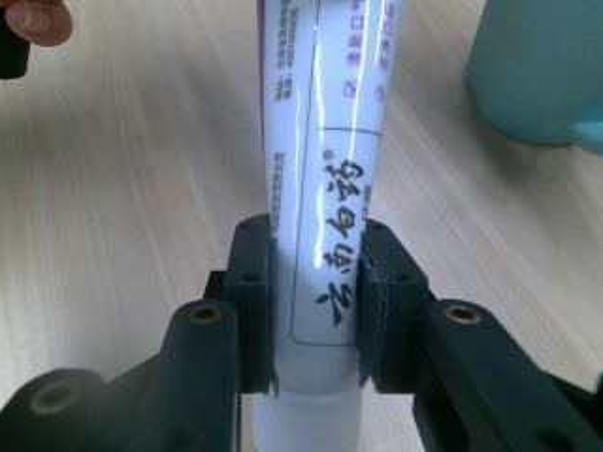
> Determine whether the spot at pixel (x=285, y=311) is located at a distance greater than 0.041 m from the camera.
Yep
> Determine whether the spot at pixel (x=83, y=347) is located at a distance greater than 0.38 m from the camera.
Nope
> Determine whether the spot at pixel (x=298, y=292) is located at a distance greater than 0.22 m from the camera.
Nope
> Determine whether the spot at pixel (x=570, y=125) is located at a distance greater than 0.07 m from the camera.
Yep
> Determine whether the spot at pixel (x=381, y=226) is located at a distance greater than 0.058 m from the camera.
Yep
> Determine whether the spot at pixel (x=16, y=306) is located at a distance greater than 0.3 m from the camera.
Nope
